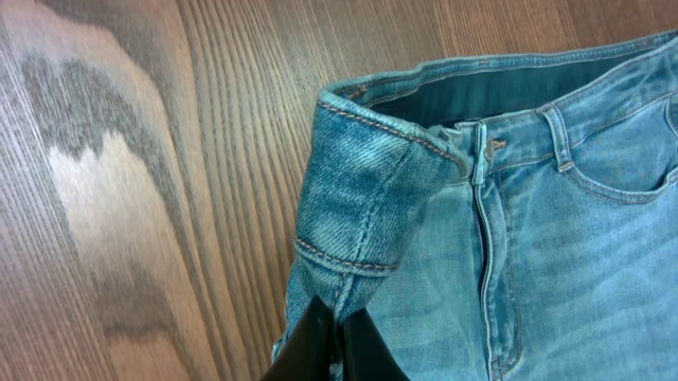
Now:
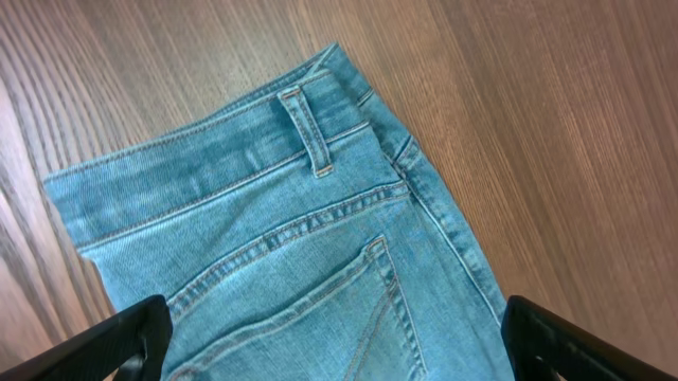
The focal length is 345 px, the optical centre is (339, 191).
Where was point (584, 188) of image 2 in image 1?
out of view
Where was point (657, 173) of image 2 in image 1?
out of view
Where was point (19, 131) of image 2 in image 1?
[194, 86]
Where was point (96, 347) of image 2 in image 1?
on the gripper
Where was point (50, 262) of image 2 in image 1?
[200, 208]
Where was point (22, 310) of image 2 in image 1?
[172, 249]
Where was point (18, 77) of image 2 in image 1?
[201, 40]
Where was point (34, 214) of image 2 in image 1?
[194, 162]
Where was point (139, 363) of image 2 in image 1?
on the gripper
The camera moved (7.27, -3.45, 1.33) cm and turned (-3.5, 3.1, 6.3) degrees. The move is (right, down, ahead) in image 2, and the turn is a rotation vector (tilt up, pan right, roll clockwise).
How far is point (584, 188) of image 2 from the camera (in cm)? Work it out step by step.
In image 1: out of view, so can't triangulate
Depth by eye ≈ 28.4 cm
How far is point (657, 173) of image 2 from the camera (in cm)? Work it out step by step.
In image 1: out of view, so can't triangulate
Depth by eye ≈ 29.9 cm
